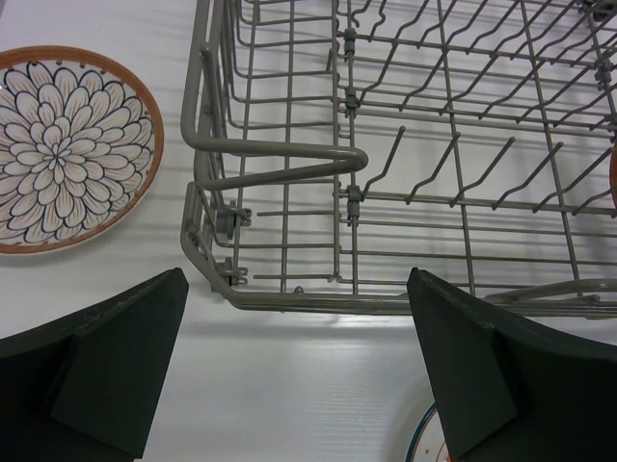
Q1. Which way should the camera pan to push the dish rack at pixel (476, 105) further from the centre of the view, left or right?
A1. Left.

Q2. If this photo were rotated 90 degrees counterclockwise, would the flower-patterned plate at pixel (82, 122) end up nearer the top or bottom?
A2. Bottom.

